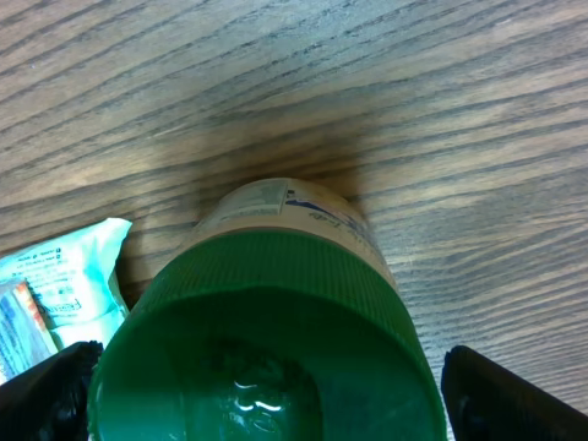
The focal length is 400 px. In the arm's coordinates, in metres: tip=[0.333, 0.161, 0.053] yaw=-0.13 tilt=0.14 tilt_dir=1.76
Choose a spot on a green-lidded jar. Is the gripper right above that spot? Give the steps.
Green-lidded jar: at (262, 350)
Going straight down, the gripper lands at: (281, 265)
Offset right in the image ≈ -0.001 m
Offset up in the image ≈ 0.021 m (measured in the arm's xy plane; from this camera angle, the point appears below the landing spot)
Image right, in the arm's axes = (cos(yaw), sin(yaw)) = (cos(-0.13), sin(-0.13)) = (0.992, -0.130)
Image up, in the arm's axes = (-sin(yaw), cos(yaw)) = (0.130, 0.992)
Move = offset right × image right + offset up × image up = -0.001 × (0.992, -0.130) + 0.021 × (0.130, 0.992) = (0.002, 0.021) m
New position = tip + move = (0.333, 0.161) + (0.002, 0.021) = (0.335, 0.182) m
Distance to move = √(0.002² + 0.021²) = 0.021 m
Lined up (within 0.02 m)? 0.021 ≥ 0.02, so no
